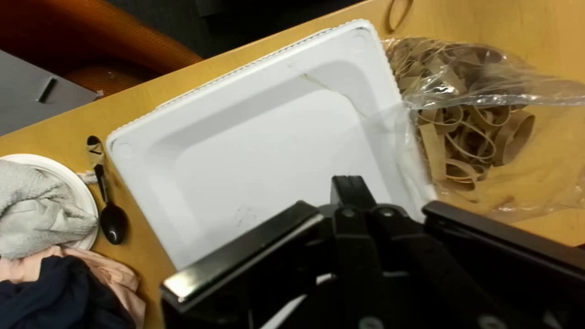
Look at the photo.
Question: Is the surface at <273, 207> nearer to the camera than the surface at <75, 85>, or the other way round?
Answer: The surface at <273, 207>, it seems.

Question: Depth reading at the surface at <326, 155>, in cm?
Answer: Approximately 31.9 cm.

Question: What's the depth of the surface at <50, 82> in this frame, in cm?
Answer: Close to 64.2 cm.

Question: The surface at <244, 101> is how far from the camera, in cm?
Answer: Close to 29.8 cm.

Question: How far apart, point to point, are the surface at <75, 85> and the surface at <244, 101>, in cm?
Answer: The distance is about 55.6 cm.

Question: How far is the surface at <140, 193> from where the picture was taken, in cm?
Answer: The depth is 31.6 cm.

